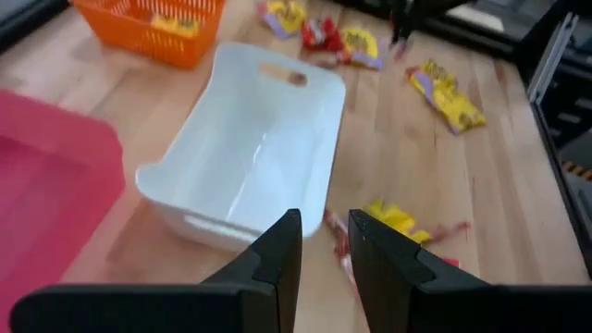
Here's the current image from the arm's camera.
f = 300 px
1. In three-dimensional space, how far apart are the white bin @ (243, 167) and the pink bin @ (62, 183) in centimeters?
16.8
2. will need to grip the white bin @ (243, 167), how wide is it
[centimeters]
14.1
3. What's the depth of the white bin @ (243, 167) in this frame in centimeters?
32.2
4. What is the maximum extent of the white bin @ (243, 167) in centimeters?
20.2
